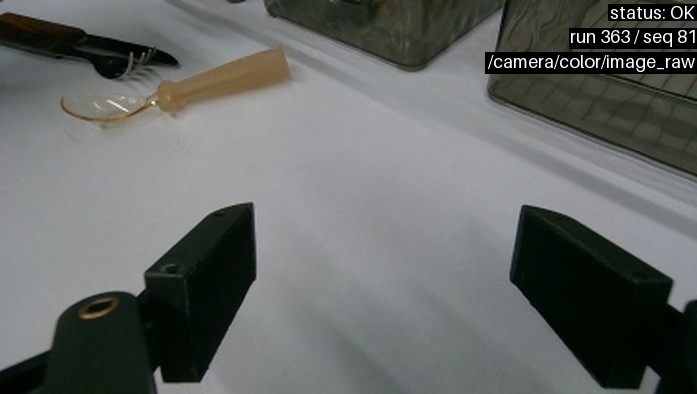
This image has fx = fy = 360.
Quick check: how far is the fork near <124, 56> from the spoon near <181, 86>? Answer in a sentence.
A string stretched from the fork near <124, 56> to the spoon near <181, 86> would measure 83 mm.
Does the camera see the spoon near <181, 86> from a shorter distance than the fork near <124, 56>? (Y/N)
Y.
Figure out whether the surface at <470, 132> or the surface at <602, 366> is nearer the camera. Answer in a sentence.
From the camera's viewpoint, the closer of the surface at <602, 366> and the surface at <470, 132> is the surface at <602, 366>.
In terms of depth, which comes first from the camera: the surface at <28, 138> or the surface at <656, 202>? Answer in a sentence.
Between the surface at <656, 202> and the surface at <28, 138>, the nearer to the camera turns out to be the surface at <656, 202>.
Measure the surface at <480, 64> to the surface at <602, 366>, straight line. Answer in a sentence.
The surface at <480, 64> and the surface at <602, 366> are 183 mm apart.
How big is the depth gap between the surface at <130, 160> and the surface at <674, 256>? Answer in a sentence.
How much farther the surface at <130, 160> is than the surface at <674, 256> from the camera: 64 mm.
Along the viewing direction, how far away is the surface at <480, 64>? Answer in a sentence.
The surface at <480, 64> has a depth from the camera of 210 mm.
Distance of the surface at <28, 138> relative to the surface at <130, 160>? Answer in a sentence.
In the real scene, the surface at <130, 160> and the surface at <28, 138> are separated by 79 mm, point to point.
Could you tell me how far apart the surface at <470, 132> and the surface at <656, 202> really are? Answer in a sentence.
The surface at <470, 132> and the surface at <656, 202> are 79 mm apart.
